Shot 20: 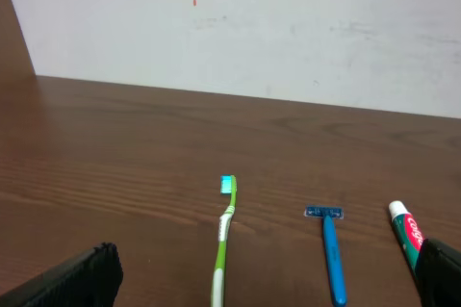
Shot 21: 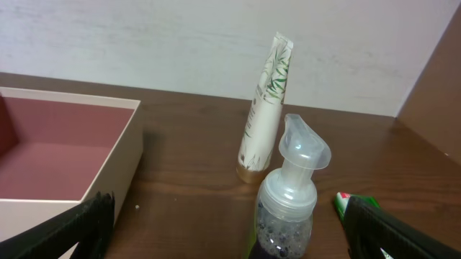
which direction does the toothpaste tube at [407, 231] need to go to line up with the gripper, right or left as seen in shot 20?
left
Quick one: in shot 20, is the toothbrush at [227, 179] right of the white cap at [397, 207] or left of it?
left
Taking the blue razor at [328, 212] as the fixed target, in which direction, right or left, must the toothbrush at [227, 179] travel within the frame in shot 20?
right
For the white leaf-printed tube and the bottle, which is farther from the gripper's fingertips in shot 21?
the white leaf-printed tube
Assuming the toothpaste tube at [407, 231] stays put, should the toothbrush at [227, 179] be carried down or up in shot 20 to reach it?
down
